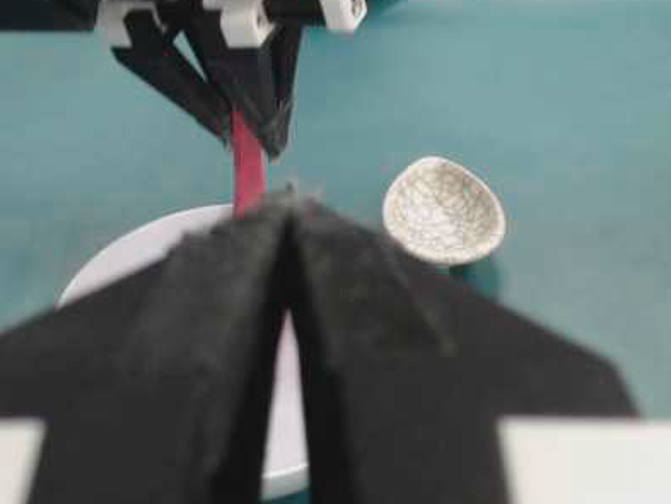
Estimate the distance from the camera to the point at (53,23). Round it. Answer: about 33 cm
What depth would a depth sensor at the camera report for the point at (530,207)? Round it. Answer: about 62 cm
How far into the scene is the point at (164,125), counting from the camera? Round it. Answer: about 68 cm
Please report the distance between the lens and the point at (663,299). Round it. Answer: about 57 cm
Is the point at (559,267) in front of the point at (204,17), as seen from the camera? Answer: no
